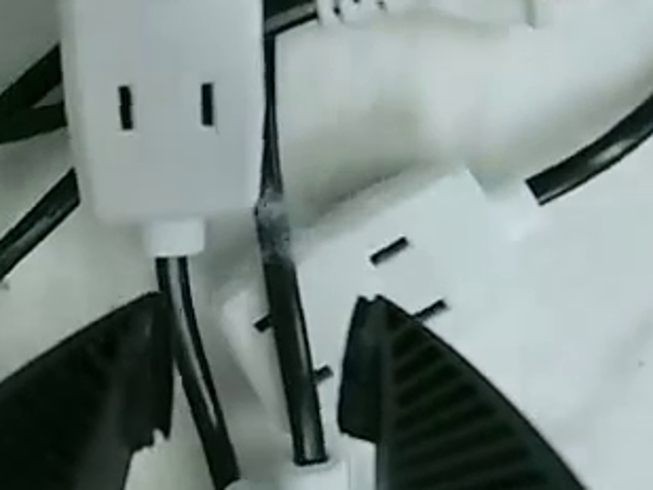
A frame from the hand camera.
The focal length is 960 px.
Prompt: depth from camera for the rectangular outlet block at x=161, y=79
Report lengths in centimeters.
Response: Depth: 13.9 centimeters.

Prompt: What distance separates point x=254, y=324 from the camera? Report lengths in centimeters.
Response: Point x=254, y=324 sits about 16.0 centimeters away.

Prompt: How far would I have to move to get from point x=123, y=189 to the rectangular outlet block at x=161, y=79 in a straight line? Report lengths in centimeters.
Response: I'd say 1.8 centimeters.

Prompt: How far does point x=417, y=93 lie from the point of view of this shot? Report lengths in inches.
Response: That's 6.9 inches.

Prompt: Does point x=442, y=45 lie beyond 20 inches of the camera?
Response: No.

